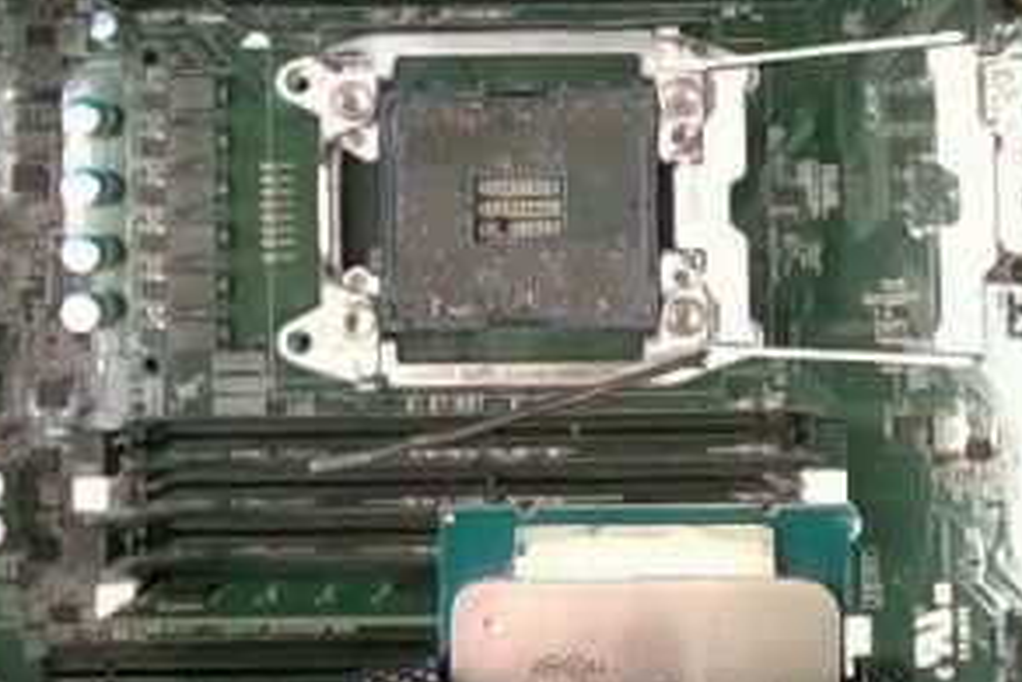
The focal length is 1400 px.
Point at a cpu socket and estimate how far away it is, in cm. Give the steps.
Position in the image: (523, 183)
Opposite edges: (316, 209), (729, 209)
Apparent size = 729 - 316 = 413 px
Real size ≈ 8.7 cm
Distance = focal length × real size / apparent size = 1400 × 8.7 / 413 = 29.5 cm
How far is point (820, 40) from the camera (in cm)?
30.1
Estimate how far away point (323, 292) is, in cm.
29.6
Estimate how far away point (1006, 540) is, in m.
0.297
